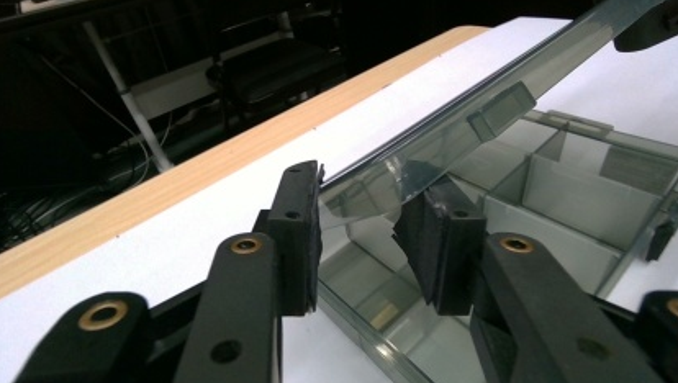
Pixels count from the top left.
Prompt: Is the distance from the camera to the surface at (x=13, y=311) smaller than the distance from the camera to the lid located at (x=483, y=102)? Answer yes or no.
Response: No.

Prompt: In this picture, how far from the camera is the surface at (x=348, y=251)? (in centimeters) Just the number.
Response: 22.9

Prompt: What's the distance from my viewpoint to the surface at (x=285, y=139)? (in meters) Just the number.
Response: 0.398

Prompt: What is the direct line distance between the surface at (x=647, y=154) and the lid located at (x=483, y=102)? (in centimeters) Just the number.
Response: 16.6

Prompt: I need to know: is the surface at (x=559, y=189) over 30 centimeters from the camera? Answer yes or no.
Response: No.

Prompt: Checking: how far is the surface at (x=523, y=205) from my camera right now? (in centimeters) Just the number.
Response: 23.5

